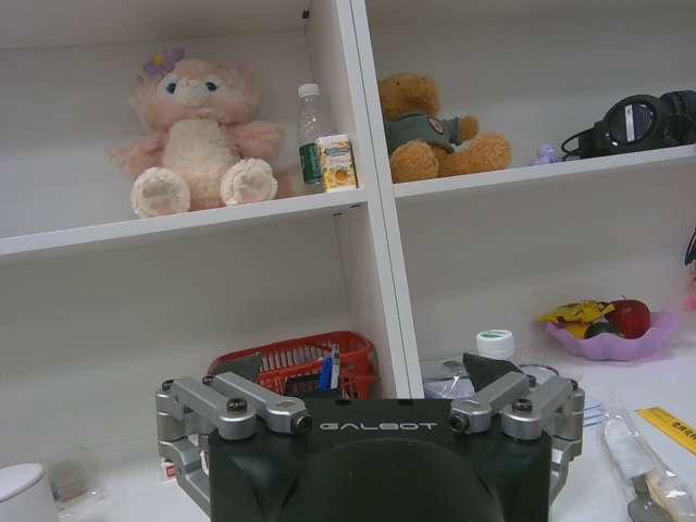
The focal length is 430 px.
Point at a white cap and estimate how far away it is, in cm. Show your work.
Location: (494, 343)
Opposite edges: (476, 344), (513, 344)
Size in the image = 513 - 476 = 37 px
Physical size ≈ 3.2 cm
Depth = focal length × physical size / size in the image = 430 × 3.2 / 37 = 37.2 cm
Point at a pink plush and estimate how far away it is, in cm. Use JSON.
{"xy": [203, 157], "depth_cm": 60.5}
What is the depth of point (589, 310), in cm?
79.4
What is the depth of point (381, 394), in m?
0.662
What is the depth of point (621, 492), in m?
0.408
